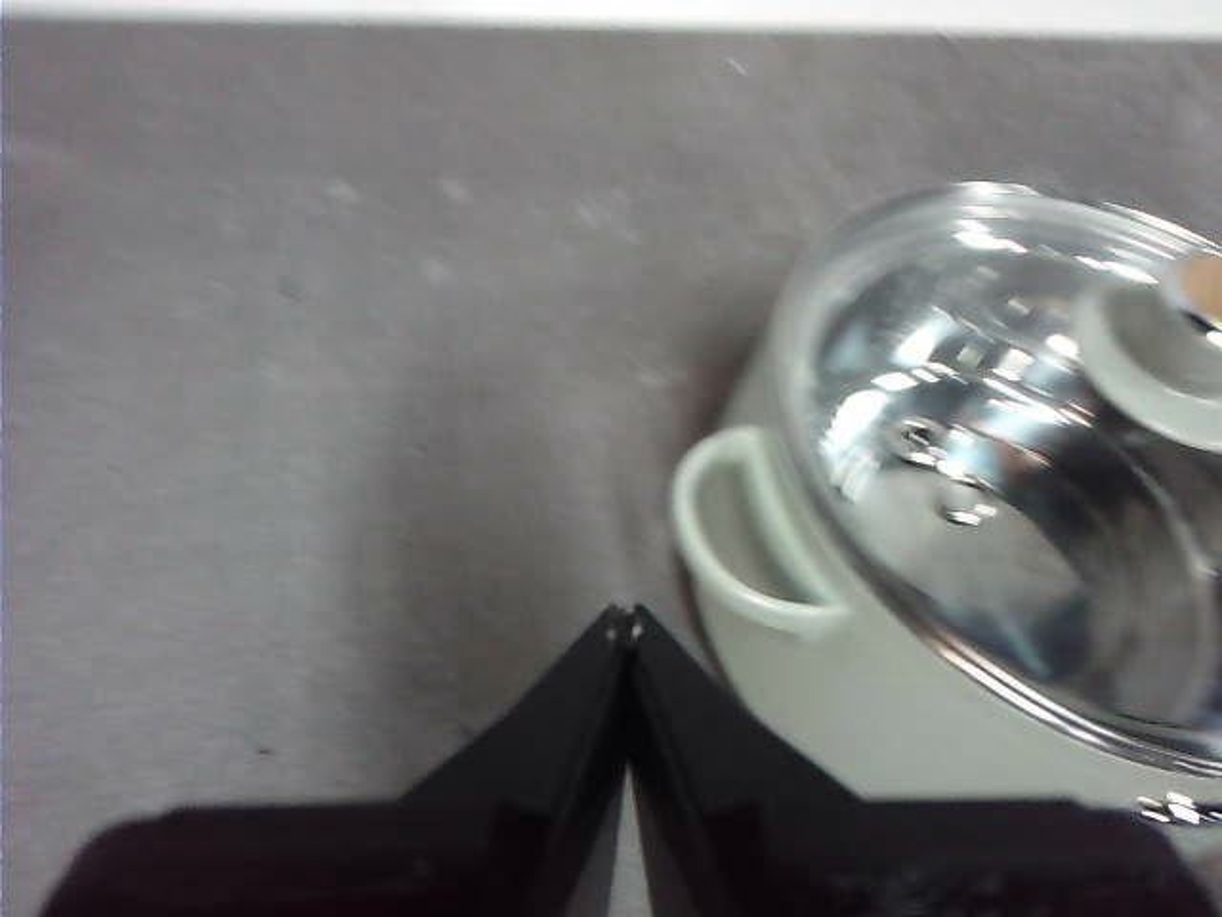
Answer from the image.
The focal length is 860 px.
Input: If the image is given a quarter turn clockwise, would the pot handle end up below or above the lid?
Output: Above.
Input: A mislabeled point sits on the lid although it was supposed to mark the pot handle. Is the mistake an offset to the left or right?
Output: Right.
